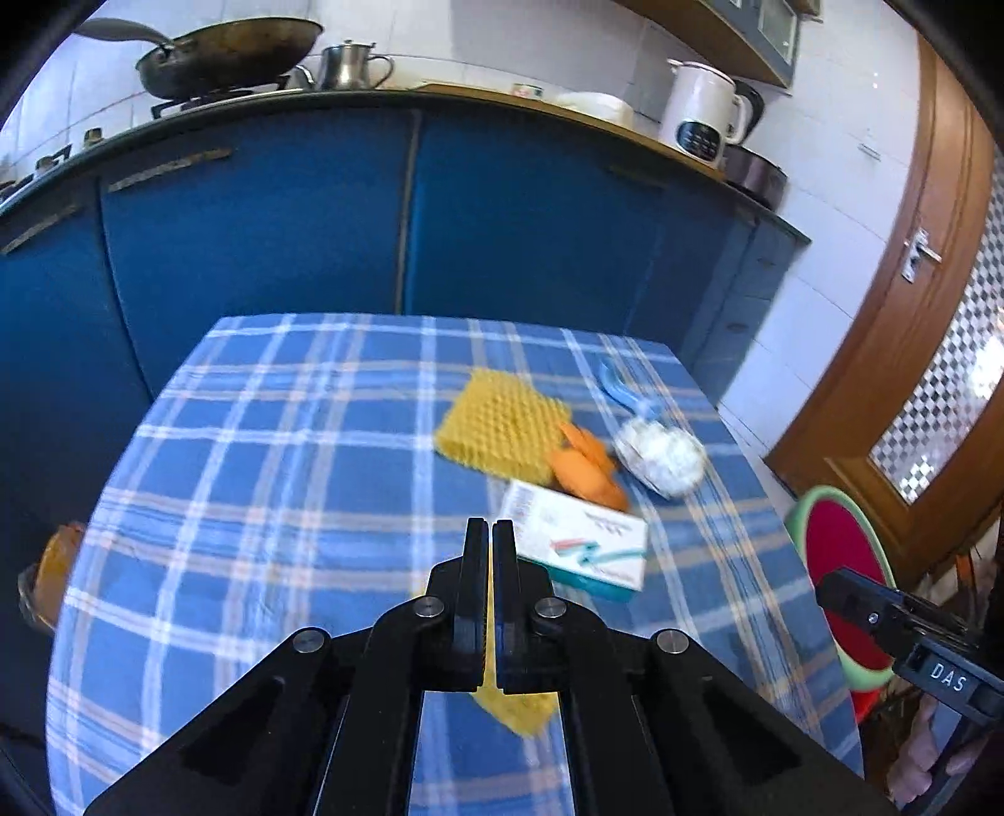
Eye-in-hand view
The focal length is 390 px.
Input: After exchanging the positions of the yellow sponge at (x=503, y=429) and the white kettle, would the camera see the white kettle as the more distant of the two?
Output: no
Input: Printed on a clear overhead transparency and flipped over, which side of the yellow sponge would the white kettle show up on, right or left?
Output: left
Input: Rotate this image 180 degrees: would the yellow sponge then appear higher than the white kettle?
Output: yes
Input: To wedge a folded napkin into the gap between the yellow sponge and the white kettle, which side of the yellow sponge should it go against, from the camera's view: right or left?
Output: right
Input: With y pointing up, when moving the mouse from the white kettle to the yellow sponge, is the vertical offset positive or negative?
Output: negative
